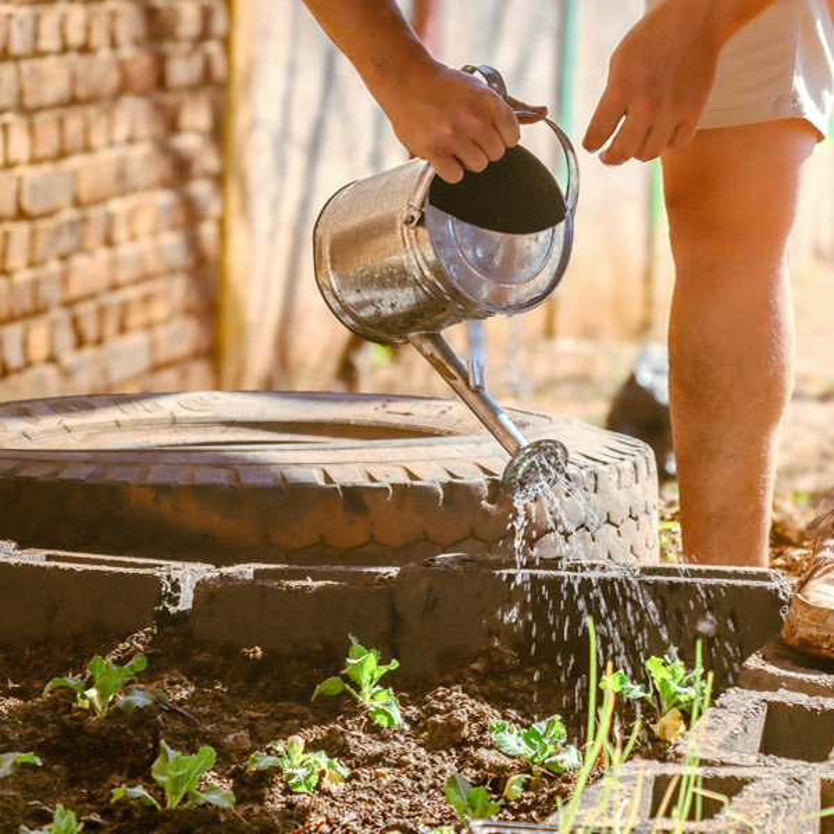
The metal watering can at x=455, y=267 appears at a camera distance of 169.8 cm.
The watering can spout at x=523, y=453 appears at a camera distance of 164.0 cm.
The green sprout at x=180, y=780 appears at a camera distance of 133.2 cm.
